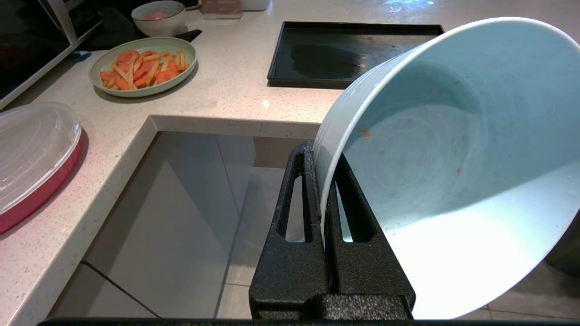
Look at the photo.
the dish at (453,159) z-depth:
213 mm.
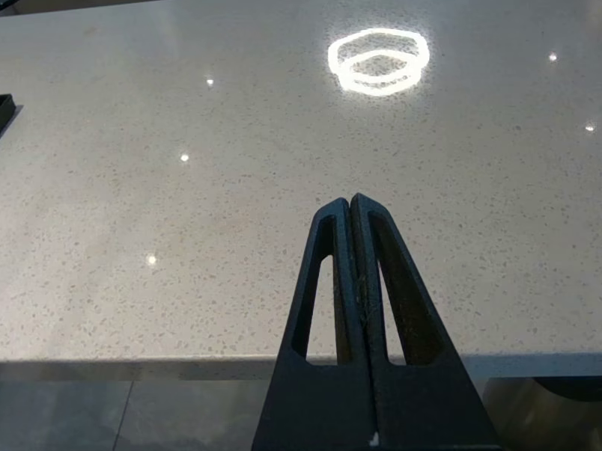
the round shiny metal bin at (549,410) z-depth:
832 mm.
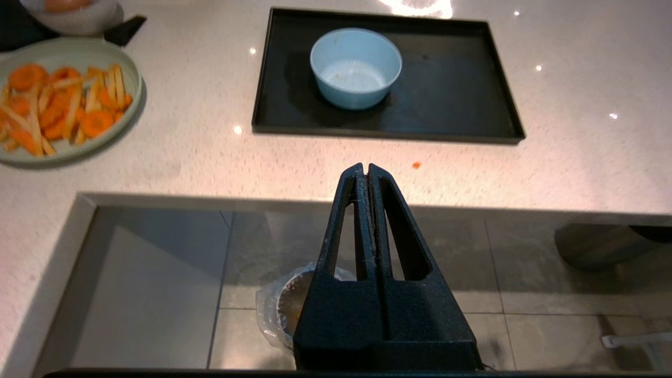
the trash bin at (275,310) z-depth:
856 mm.
